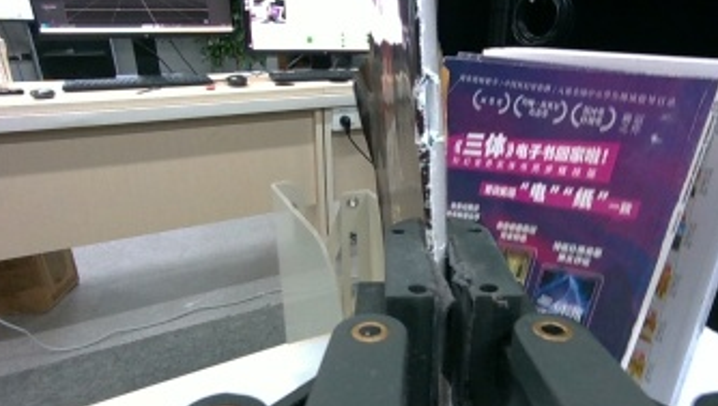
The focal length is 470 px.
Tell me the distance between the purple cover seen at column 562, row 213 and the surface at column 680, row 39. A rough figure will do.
about 3 ft
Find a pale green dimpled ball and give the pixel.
not found
